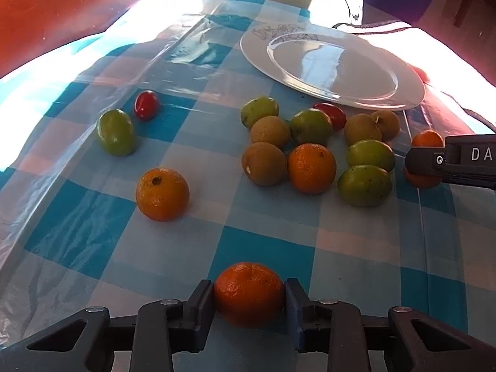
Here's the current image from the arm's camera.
Is a left pan the correct fix for the red tomato seen at column 147, row 105 being off-centre? Yes
Which horizontal direction in the image must a gripper holding the red tomato seen at column 147, row 105 go to deliver it to the mandarin seen at column 249, row 294, right or left? Right
Sweeping the gripper from the image's left edge toward its right edge, which object does it meet first, the mandarin seen at column 249, row 294 or the green fruit seen at column 116, row 132? The green fruit
